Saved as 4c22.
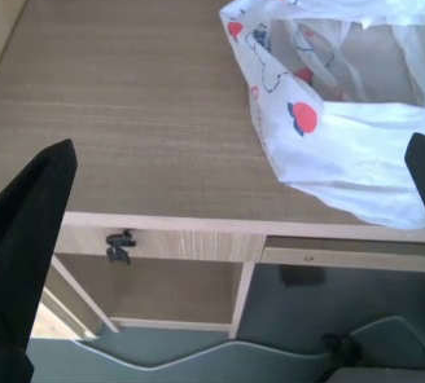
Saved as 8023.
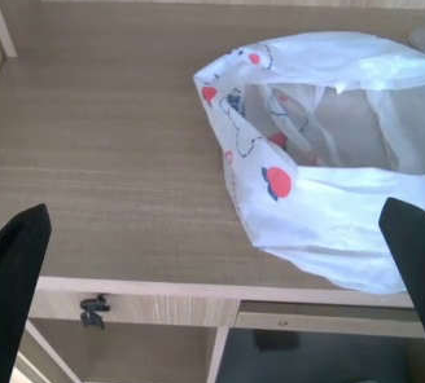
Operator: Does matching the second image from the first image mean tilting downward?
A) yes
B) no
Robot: B) no
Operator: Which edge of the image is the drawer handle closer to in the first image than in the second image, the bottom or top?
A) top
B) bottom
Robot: A) top
